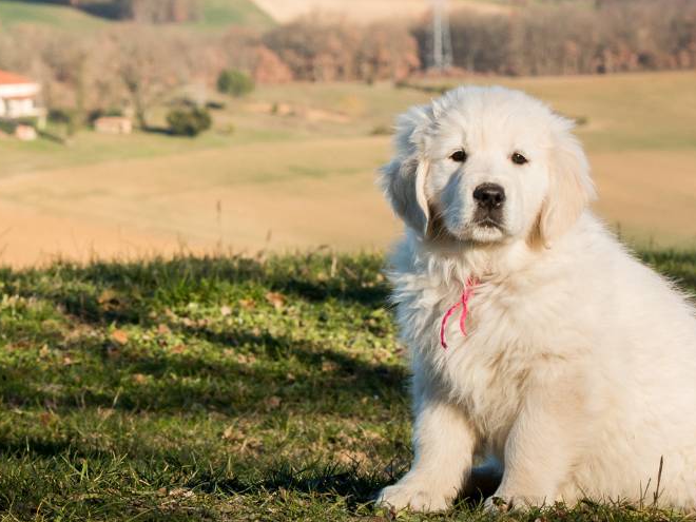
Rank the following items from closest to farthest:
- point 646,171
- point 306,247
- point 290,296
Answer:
point 290,296
point 306,247
point 646,171

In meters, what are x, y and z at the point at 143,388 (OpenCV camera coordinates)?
(-1.30, 0.81, 6.86)

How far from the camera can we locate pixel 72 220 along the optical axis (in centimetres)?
2494

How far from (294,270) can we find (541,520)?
5.87 metres

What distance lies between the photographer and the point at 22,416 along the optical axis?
6241 millimetres

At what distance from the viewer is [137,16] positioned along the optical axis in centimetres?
4684

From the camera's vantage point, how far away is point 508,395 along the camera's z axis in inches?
160

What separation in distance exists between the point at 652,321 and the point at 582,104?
42651 mm

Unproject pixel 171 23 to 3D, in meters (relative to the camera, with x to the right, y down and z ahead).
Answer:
(-7.71, -10.35, 47.14)

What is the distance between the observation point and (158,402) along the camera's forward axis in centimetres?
664

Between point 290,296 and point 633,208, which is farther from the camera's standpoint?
point 633,208

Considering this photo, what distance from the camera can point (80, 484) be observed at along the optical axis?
401cm

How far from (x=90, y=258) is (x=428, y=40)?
3720 centimetres

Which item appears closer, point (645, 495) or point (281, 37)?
point (645, 495)

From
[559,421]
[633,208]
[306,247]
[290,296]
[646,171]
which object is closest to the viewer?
[559,421]

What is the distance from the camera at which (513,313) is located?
13.4 feet

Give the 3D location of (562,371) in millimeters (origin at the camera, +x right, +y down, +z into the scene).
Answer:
(779, 403, 3979)

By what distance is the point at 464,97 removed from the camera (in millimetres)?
4316

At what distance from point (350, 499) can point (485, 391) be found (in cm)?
67

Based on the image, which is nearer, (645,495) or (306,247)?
(645,495)

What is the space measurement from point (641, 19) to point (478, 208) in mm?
46613

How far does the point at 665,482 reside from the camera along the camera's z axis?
4141mm

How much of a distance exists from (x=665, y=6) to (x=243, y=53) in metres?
19.1
